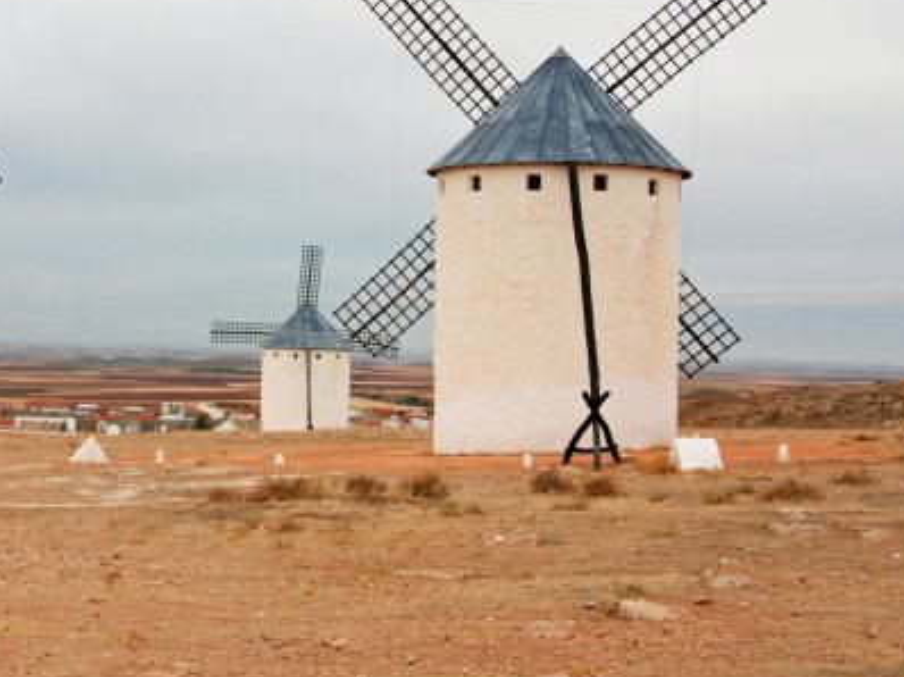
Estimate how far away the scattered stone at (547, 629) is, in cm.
1080.5
